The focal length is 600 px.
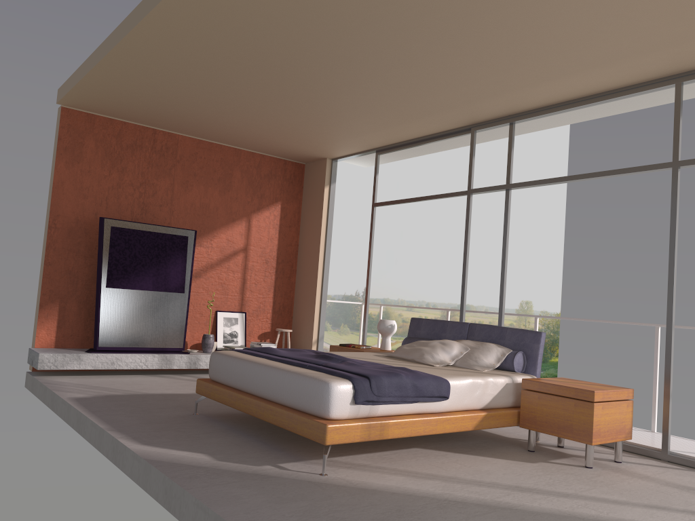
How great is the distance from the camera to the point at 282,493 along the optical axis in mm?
3287

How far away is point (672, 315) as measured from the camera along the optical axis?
15.9ft

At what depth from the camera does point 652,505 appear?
357cm

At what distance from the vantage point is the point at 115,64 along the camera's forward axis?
574 centimetres

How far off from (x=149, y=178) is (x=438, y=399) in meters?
5.18

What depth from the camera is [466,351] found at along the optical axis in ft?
17.8

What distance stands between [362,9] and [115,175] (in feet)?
14.8

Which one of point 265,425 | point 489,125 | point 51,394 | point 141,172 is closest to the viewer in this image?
point 265,425

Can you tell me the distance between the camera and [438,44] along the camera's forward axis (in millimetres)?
4775

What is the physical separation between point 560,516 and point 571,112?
4.24m

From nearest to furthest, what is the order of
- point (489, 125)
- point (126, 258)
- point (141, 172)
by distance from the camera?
point (489, 125)
point (126, 258)
point (141, 172)

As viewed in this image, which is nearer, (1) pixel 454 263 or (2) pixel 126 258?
(2) pixel 126 258

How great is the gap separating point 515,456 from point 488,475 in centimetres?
67

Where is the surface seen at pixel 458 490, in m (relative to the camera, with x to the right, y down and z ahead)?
(0.66, 1.37, 3.59)

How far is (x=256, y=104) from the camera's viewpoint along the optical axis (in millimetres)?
6603

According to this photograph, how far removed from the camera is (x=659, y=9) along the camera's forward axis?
4005 millimetres

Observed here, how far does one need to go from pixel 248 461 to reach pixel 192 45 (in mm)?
3463

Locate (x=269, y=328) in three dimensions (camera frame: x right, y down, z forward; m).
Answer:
(-1.16, 1.01, 8.87)

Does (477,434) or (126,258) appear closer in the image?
(477,434)

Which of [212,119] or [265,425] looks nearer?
[265,425]

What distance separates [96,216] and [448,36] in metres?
4.91

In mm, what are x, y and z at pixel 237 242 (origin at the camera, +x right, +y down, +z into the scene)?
(-1571, -256, 8573)

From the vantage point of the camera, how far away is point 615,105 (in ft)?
19.1
